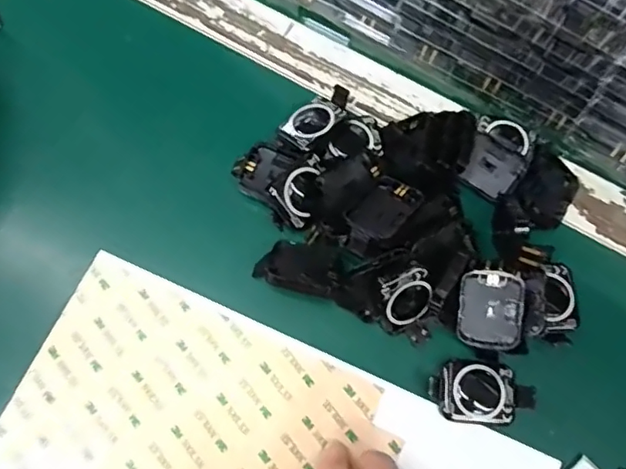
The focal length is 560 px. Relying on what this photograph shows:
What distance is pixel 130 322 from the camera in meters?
0.314

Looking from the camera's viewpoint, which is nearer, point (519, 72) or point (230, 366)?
point (230, 366)

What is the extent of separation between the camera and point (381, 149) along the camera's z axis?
0.343 metres

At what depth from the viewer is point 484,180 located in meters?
0.343

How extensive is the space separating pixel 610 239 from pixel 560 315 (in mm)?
63

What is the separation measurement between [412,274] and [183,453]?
6.01 inches

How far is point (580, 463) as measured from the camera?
0.968ft

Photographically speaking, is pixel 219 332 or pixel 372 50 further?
pixel 372 50

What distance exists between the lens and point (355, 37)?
37.3cm

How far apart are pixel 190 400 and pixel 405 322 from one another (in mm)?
124

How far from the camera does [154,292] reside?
0.319 m

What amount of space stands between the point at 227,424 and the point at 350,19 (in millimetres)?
265

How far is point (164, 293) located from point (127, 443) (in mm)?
82

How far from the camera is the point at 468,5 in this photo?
0.320m

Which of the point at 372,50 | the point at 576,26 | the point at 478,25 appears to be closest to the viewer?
the point at 576,26

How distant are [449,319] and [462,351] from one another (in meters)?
0.019

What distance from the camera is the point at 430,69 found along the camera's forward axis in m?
0.362

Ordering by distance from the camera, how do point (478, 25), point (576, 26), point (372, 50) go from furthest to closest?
point (372, 50) → point (478, 25) → point (576, 26)

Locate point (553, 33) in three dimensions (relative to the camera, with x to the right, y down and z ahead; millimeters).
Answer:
(130, -108, 302)

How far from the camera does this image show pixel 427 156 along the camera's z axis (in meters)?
0.326

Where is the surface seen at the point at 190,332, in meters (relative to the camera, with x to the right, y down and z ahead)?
(-0.068, 0.055, 0.313)

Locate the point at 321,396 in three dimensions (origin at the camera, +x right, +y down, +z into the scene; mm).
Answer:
(4, 88, 306)

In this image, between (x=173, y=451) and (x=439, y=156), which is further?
(x=439, y=156)
